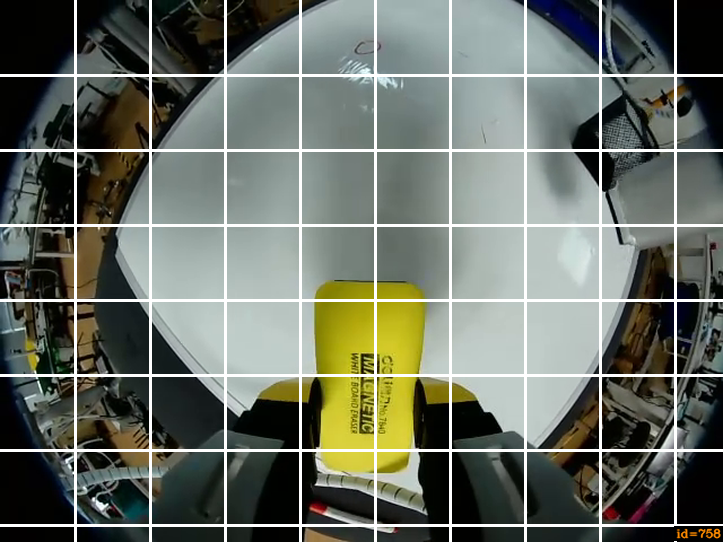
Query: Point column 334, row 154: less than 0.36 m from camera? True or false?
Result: true
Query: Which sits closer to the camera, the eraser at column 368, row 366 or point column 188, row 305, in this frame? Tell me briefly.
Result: Pretty sure it's the eraser at column 368, row 366.
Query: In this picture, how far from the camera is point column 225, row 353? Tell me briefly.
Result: It's 0.179 m away.
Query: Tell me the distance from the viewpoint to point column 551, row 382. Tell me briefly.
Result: 0.169 m, roughly.
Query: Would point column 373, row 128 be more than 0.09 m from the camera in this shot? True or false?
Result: true
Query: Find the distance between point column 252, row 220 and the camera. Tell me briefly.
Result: Close to 0.176 m.
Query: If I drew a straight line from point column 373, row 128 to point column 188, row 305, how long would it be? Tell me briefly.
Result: Roughly 0.233 m.
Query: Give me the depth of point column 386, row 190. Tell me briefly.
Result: Around 0.172 m.
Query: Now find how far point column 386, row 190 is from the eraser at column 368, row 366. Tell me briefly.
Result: 0.130 m
